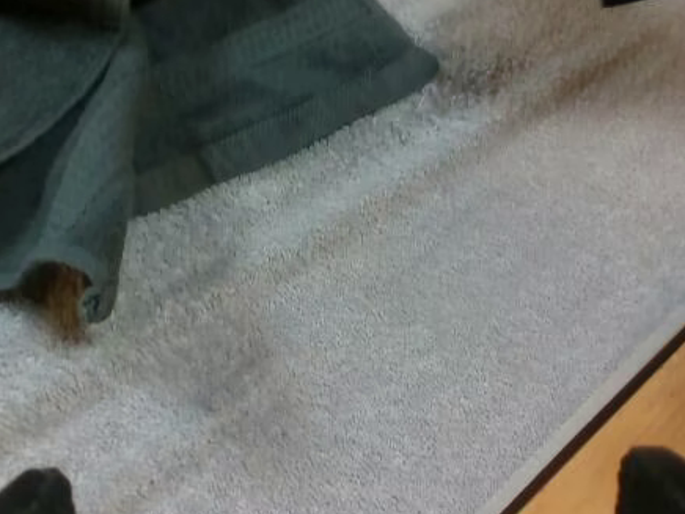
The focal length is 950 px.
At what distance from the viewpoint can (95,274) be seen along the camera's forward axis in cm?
36.8

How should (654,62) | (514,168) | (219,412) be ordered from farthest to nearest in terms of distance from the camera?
(654,62), (514,168), (219,412)

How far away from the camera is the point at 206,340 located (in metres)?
0.39

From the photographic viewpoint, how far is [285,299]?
40.9 cm

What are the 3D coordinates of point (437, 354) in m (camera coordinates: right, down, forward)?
(0.042, 0.043, 0.420)

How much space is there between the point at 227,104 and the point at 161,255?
0.08m

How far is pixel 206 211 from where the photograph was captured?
0.42 meters

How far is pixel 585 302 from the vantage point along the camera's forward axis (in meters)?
0.46

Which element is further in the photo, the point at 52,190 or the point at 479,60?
the point at 479,60

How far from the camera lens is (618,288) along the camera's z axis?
469 mm

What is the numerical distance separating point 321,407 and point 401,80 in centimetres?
18.1

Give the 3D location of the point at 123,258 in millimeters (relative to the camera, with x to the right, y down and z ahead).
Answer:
(-90, 1, 392)

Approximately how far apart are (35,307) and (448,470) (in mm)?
180

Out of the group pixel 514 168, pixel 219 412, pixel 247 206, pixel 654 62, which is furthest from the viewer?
pixel 654 62

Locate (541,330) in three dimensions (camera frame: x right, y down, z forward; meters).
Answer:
(0.091, 0.034, 0.443)

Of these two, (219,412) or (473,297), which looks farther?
(473,297)

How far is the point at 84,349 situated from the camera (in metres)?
0.37

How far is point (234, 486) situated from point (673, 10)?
391mm

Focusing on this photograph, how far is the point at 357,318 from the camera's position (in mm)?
416

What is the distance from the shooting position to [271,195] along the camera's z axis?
43.0 centimetres

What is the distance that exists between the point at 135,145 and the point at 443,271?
0.15m

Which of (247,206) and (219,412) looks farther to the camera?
(247,206)

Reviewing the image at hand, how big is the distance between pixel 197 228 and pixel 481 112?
0.551ft
